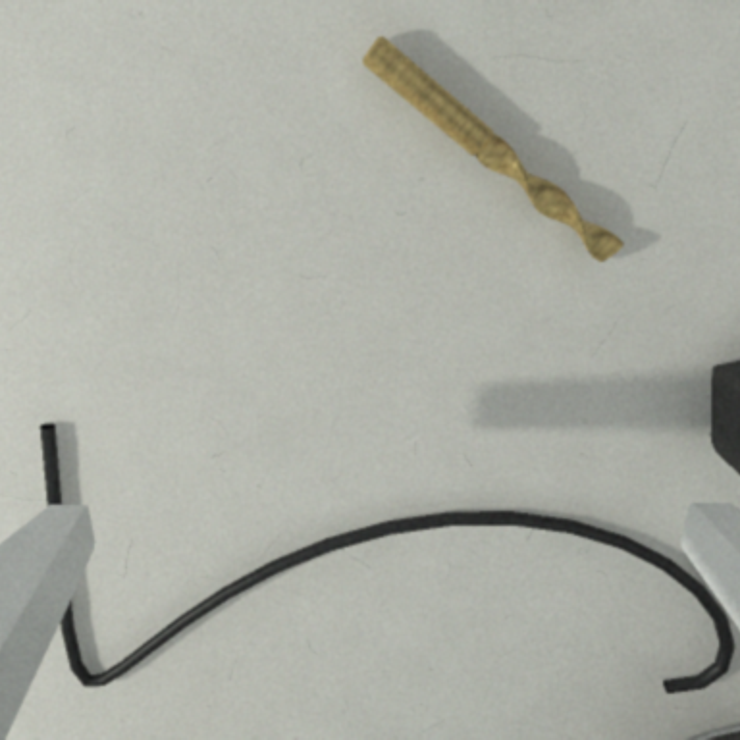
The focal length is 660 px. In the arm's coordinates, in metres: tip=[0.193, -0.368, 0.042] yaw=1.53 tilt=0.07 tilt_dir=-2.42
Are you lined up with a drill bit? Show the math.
Drill bit: pixel (482, 143)
Going straight down, the gripper lands at: (380, 424)
Error right in the picture ≈ 0.017 m
Error up in the picture ≈ 0.061 m
Picture right, in the arm's axes = (cos(yaw), sin(yaw)) = (cos(1.53), sin(1.53)) = (0.041, 0.999)
Picture up, in the arm's axes = (-sin(yaw), cos(yaw)) = (-0.999, 0.041)
Move = error right × picture right + error up × picture up = 0.017 × (0.041, 0.999) + 0.061 × (-0.999, 0.041) = (-0.060, 0.019) m
Target = tip + move = (0.193, -0.368) + (-0.060, 0.019) = (0.133, -0.349) m
Length of the move = √((-0.060)² + 0.019²) = 0.063 m
Lined up (within 0.02 m)? 0.063 ≥ 0.02, so no
